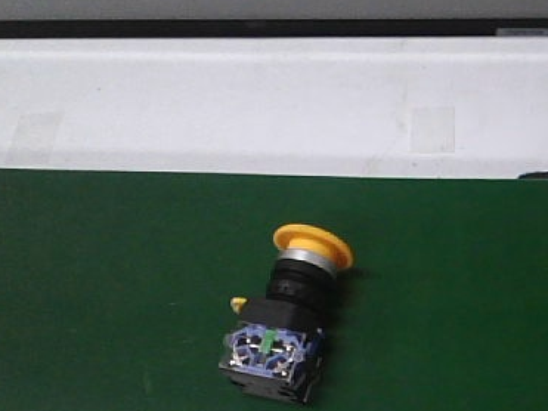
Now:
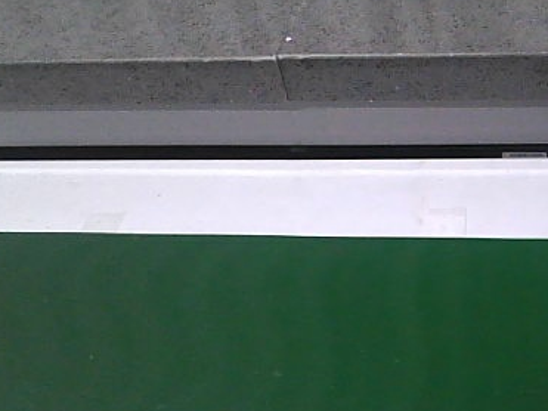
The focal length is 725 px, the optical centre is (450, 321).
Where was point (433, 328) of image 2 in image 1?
[420, 300]
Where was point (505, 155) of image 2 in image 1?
[500, 33]
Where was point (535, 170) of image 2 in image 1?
[535, 55]
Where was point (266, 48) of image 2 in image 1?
out of view
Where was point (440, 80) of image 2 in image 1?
out of view
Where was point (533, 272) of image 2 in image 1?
[533, 225]
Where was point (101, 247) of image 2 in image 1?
[33, 188]
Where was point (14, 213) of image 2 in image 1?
out of view
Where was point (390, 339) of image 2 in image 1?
[372, 313]
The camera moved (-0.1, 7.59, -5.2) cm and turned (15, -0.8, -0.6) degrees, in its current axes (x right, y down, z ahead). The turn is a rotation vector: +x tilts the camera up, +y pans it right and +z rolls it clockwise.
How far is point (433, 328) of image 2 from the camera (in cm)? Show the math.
Match in image 1: (420, 300)
Lens distortion: small
Without the rotation = (420, 300) rotated by (-15, 0.8, 0.6) degrees = (429, 493)
Disparity in y = 493 - 328 = 165 px
Pixels from centre = 493 - 321 = 172 px
Depth = (focal length * move down - pixels from centre * move ahead) / disparity = (725 * 7.59 - 172 * (-5.2)) / 165 = (5502.75 - (-894.4)) / 165 = 6397.15 / 165 = 38.8 cm
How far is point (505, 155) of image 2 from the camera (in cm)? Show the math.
Match in image 1: (500, 33)
Lens distortion: small
Without the rotation = (500, 33) rotated by (-15, 0.8, 0.6) degrees = (509, 237)
Disparity in y = 237 - 155 = 82 px
Pixels from centre = 237 - 321 = -84 px
Depth = (focal length * move down - pixels from centre * move ahead) / disparity = (725 * 7.59 - (-84) * (-5.2)) / 82 = (5502.75 - 436.8) / 82 = 5065.95 / 82 = 61.8 cm
